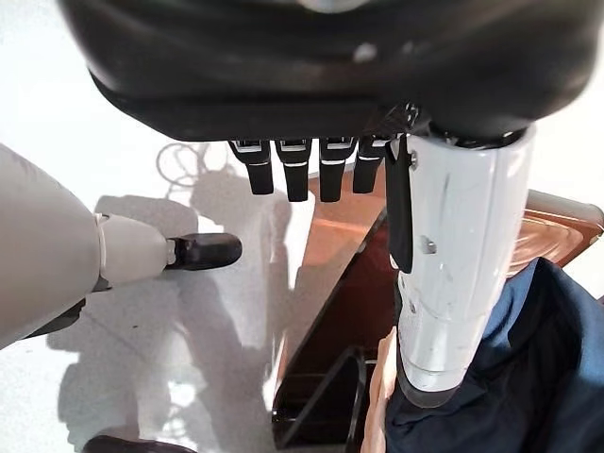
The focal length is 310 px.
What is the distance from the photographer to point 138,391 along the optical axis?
0.472 m

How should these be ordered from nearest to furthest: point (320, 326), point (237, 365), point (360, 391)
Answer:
point (360, 391)
point (320, 326)
point (237, 365)

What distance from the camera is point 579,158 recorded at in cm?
82.6

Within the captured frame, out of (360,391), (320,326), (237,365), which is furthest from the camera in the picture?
(237,365)

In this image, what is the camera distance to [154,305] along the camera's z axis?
49.0cm

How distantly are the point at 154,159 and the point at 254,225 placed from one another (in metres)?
0.197

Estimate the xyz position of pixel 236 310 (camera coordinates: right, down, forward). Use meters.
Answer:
(-0.126, 0.150, 0.521)

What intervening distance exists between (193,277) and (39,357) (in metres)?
0.238

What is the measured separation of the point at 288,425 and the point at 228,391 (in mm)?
111

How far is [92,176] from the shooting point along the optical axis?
0.487 meters

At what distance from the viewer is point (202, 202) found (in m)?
0.524

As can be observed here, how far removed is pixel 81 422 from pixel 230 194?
0.407m

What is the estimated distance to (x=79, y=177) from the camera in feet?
1.582

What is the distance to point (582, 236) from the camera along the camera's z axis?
1.095 ft

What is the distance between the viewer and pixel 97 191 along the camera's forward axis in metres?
0.487

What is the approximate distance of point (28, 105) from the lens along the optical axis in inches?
18.70

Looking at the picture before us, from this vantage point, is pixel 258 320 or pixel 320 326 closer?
pixel 320 326

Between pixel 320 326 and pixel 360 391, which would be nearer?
pixel 360 391

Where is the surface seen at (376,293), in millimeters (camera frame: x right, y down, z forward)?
(72, 78, 331)

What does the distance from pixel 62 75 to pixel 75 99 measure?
0.043 meters

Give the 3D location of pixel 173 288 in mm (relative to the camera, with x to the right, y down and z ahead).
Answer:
(-223, 108, 499)
